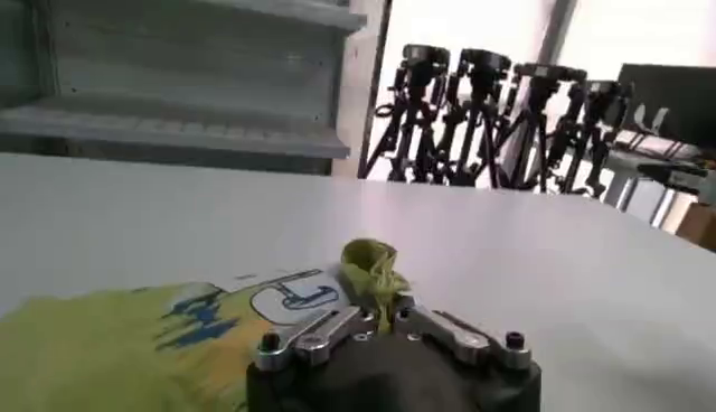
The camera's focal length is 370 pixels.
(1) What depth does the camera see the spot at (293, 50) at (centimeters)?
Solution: 129.5cm
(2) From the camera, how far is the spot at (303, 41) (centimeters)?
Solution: 129.3cm
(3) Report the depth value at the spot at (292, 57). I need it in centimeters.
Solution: 130.2cm
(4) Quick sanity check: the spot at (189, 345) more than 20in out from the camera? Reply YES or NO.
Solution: NO
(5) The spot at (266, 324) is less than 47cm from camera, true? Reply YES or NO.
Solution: YES
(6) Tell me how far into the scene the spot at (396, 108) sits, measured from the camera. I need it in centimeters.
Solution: 133.4cm
